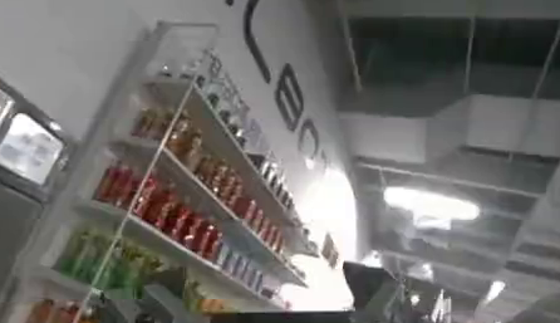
**Question:** For my depth test, please say which of the spot at [516, 74] and the spot at [190, 99] is the farther object.
**Answer:** The spot at [516, 74]

**Question:** distance from camera to the spot at [177, 211]?
**Answer:** Around 1.99 m

**Question:** In this picture, how far from the camera is the spot at [280, 152]?
**Answer:** Around 3.75 m

**Question:** Say whether the spot at [255, 92] sits closer to the lens than the spot at [58, 309] does. Reply YES or NO.
**Answer:** NO

**Question:** how far away is the spot at [271, 69] from the camera in this shot
**Answer:** Around 3.35 m

**Question:** If you stretched a string from the spot at [271, 69] straight to the spot at [280, 152], how long would it be?
**Answer:** Around 0.77 m

**Question:** how far is the spot at [190, 99] from the spot at [516, 74] in real life
**Answer:** Around 3.87 m

